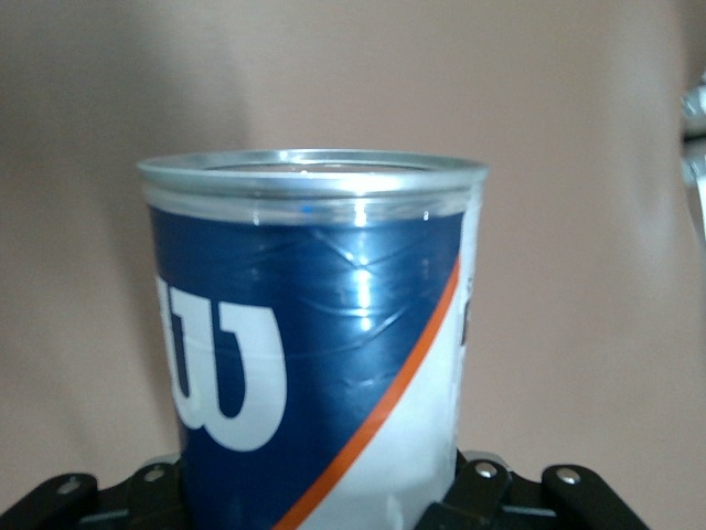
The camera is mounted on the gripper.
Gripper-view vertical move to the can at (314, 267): Up.
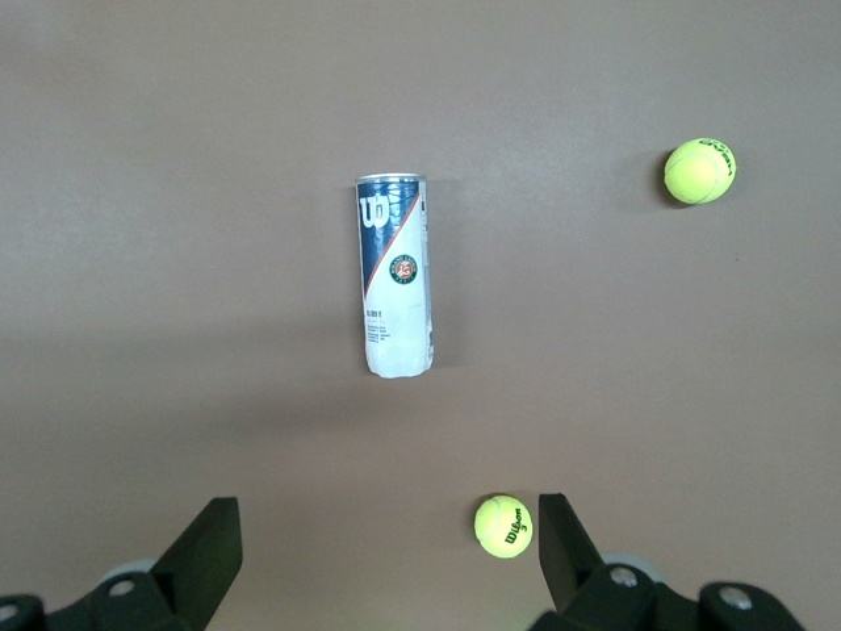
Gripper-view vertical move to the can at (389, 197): Up.
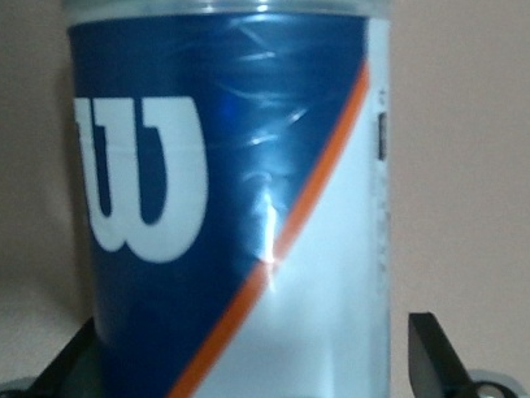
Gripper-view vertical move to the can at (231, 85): Up.
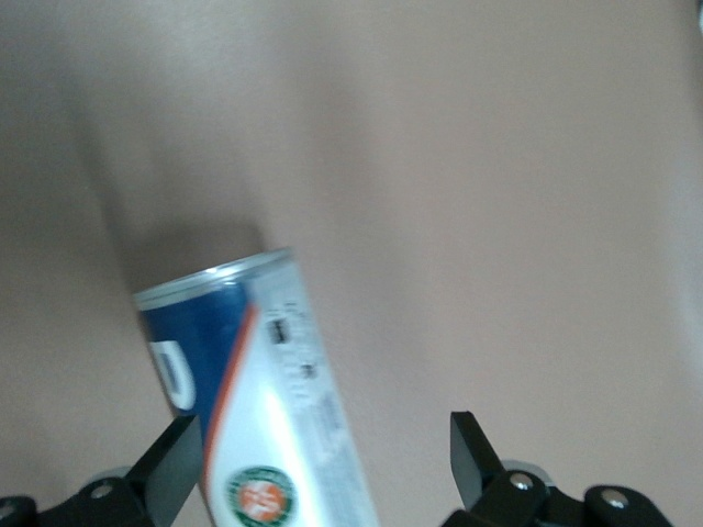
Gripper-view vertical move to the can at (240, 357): Up.
